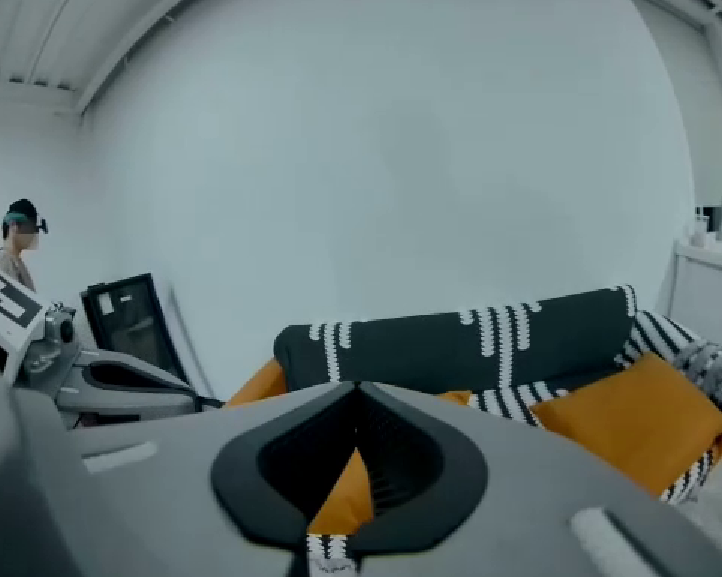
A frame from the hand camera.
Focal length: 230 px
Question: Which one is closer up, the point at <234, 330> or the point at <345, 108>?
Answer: the point at <345, 108>

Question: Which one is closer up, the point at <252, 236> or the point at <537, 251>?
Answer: the point at <537, 251>

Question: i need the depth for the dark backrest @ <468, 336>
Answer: 0.747 m

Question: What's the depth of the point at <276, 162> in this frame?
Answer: 0.804 m

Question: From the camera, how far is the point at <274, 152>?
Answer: 0.793 m

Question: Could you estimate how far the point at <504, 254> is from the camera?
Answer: 0.716 m

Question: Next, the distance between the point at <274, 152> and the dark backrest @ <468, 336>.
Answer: 1.016 m

